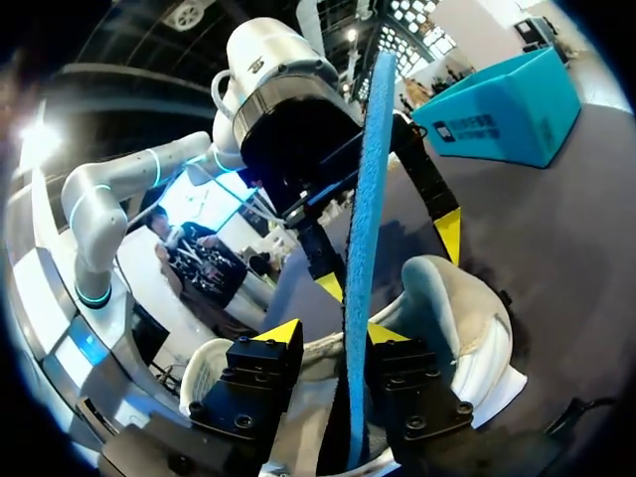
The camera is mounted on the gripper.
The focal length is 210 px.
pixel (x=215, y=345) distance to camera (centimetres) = 9
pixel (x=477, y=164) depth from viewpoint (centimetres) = 32
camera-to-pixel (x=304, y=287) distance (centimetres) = 50
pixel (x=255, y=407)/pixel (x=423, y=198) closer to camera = pixel (x=255, y=407)
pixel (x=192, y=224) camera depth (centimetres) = 143
